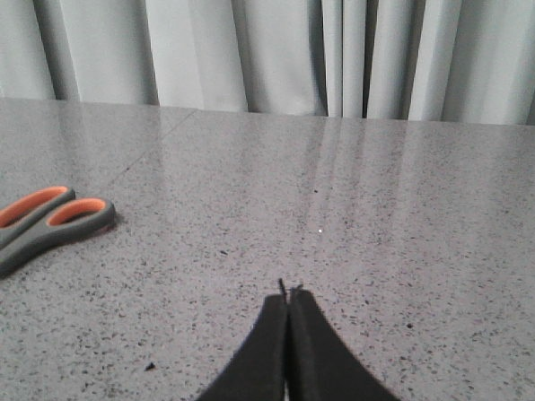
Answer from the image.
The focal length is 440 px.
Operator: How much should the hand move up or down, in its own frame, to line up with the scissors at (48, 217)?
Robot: 1.7 inches down
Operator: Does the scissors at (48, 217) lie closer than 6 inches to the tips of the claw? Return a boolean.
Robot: False
